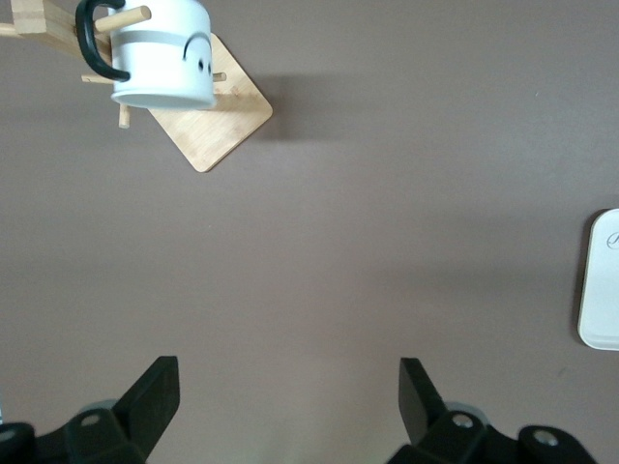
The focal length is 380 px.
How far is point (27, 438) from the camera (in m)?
0.099
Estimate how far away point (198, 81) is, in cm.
33.4
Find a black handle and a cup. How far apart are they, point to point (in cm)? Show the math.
Black handle: at (84, 23), depth ≈ 28.4 cm
Cup: at (160, 70), depth ≈ 31.2 cm
Gap in the image plane ≈ 5.2 cm
Depth gap = 31.2 − 28.4 = 2.8 cm
Distance = √(gap in the image plane² + depth gap²) = √(5.2² + 2.8²) = 5.9 cm
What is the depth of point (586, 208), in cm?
56.3
